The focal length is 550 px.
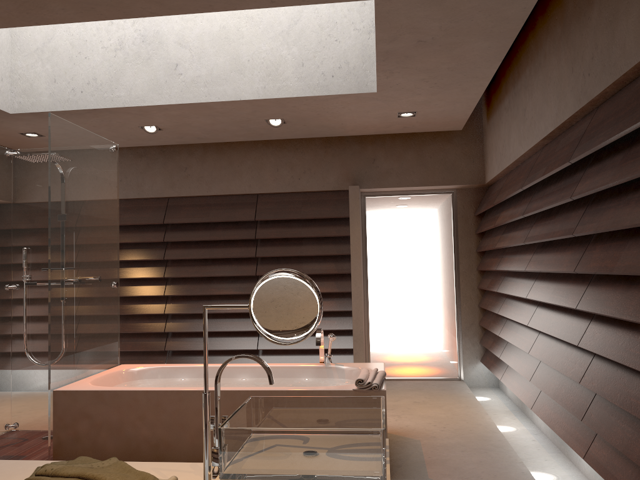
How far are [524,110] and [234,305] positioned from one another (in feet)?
10.9

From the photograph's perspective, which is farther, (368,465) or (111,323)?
(111,323)

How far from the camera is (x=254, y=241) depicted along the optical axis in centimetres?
580

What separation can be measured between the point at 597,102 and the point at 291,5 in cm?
162

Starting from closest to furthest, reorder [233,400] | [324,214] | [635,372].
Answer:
[635,372] < [233,400] < [324,214]

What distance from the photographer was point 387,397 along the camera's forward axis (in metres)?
5.07

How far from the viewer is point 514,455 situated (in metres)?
3.45

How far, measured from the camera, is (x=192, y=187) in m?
5.89

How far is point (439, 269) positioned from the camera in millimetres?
5849

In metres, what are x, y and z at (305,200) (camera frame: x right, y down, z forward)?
(-0.15, -0.41, 5.78)

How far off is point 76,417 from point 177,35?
2865 mm

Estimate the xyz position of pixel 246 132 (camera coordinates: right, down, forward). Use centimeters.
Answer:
(-70, -102, 527)

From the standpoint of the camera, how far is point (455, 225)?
19.1 ft

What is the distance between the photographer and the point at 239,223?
5834 mm

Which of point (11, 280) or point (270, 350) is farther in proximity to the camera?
point (270, 350)

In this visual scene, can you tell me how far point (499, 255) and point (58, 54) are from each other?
161 inches

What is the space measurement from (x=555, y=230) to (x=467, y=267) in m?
2.61

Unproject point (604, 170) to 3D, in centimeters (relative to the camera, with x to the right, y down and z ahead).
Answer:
(131, -32, 255)

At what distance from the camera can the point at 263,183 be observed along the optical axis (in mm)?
5811

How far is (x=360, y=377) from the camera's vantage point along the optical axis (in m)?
3.21

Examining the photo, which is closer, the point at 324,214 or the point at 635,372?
the point at 635,372

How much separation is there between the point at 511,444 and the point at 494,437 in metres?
0.16

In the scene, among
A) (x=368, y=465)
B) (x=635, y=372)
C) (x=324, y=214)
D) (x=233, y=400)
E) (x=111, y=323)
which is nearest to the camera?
(x=368, y=465)
